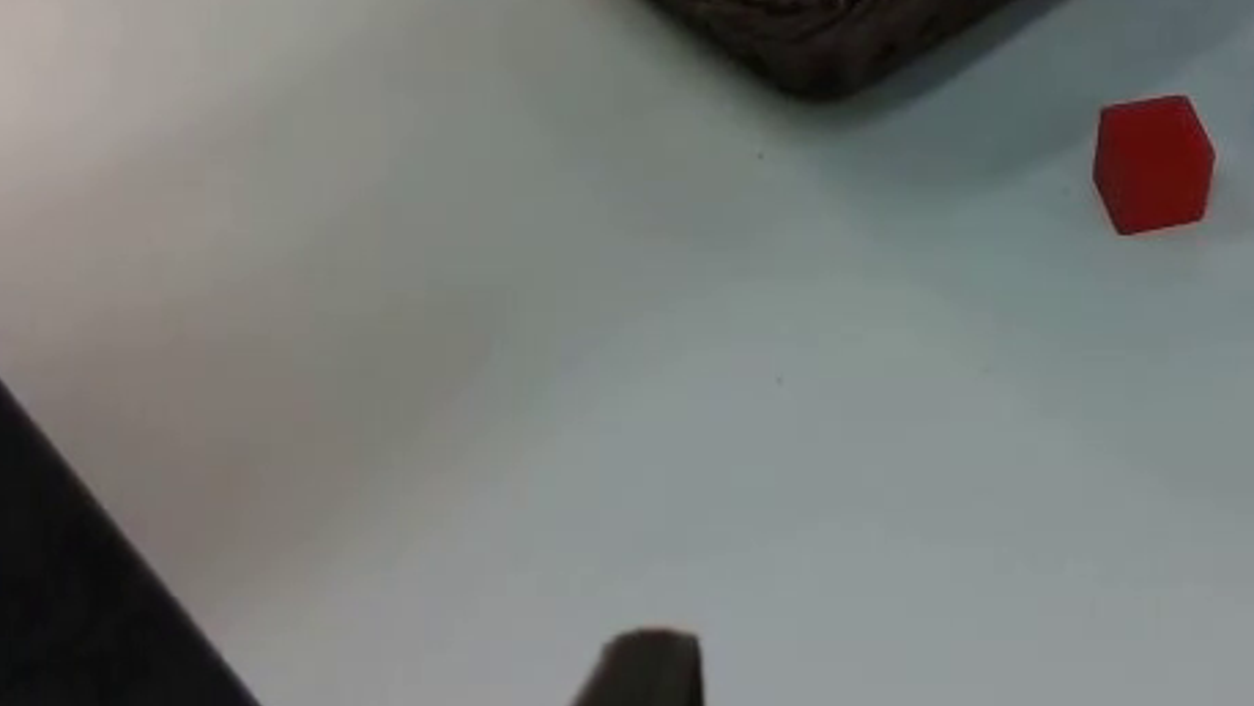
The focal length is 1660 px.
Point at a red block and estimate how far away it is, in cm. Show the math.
Pixel: (1154, 151)
Edges: (1143, 102), (1164, 224)
Apparent size = √((1164 − 1143)² + (224 − 102)²) = 124 px
Physical size ≈ 3.9 cm
Distance from the camera = focal length × physical size ÷ apparent size = 1660 × 3.9 ÷ 124 = 52.2 cm
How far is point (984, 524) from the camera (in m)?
0.46
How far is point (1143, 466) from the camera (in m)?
0.47
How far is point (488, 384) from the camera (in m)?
0.50
